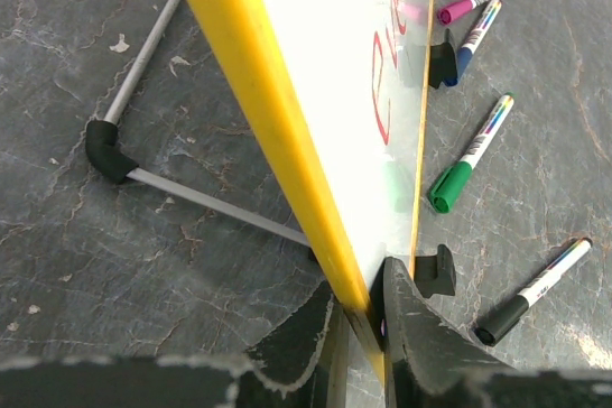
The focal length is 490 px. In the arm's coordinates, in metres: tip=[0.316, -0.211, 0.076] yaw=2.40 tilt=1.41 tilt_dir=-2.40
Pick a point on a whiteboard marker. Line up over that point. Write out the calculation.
Whiteboard marker: pixel (452, 12)
Where the gripper would land: (283, 325)
Error right in the picture: about 0.108 m
Error up in the picture: about 0.252 m
Picture right, in the arm's axes = (cos(yaw), sin(yaw)) = (cos(2.40), sin(2.40)) = (-0.737, 0.675)
Picture up, in the arm's axes = (-sin(yaw), cos(yaw)) = (-0.675, -0.737)
Move = error right * picture right + error up * picture up = 0.108 * (-0.737, 0.675) + 0.252 * (-0.675, -0.737) = (-0.250, -0.113) m
Target = tip + move = (0.316, -0.211) + (-0.250, -0.113) = (0.066, -0.324) m
Length of the move = sqrt((-0.250)^2 + (-0.113)^2) = 0.274 m
Lined up already (within 0.02 m)? 0.274 >= 0.02, so no
